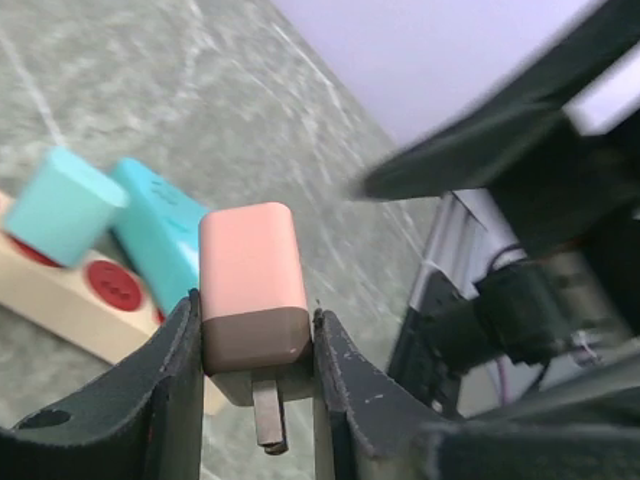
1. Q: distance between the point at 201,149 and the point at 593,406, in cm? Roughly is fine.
37 cm
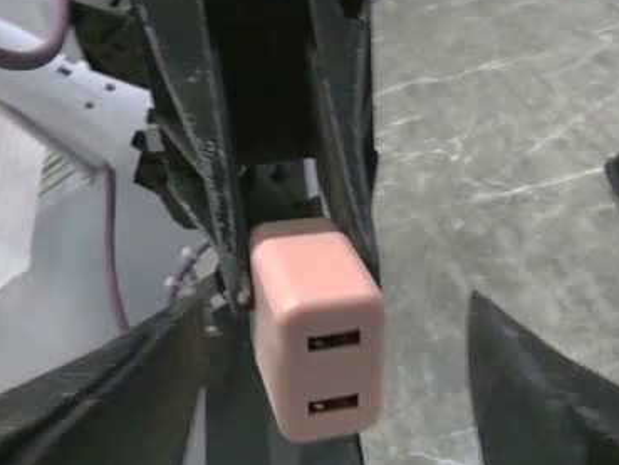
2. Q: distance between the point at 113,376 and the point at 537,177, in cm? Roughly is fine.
39 cm
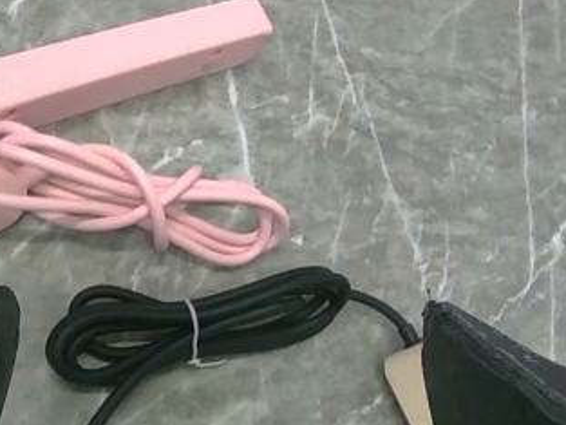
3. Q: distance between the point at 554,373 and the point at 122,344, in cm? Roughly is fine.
30 cm
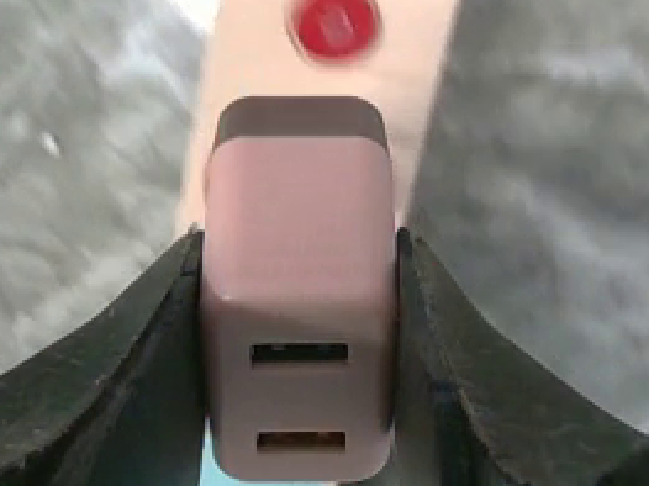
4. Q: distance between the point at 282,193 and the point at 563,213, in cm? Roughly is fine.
10 cm
